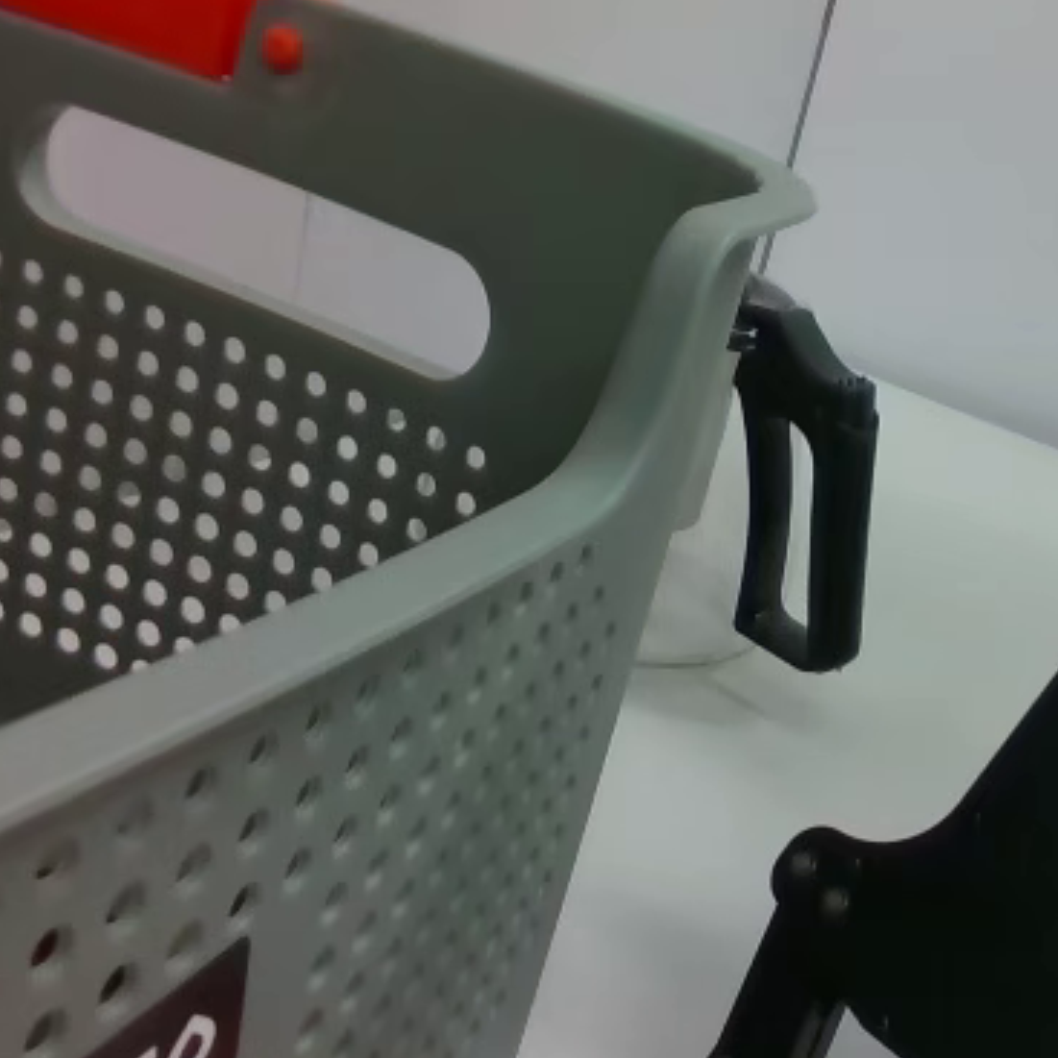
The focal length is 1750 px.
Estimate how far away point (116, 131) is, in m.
0.524
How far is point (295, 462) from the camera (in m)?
0.369
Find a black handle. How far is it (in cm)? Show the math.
Pixel: (794, 381)
Edges: (807, 309), (807, 670)
Span in the image = 670 - 309 = 361 px
Real span: about 10.9 cm
Depth = focal length * real span / span in the image = 1750 * 10.9 / 361 = 52.8 cm
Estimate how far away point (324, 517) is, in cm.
37.0
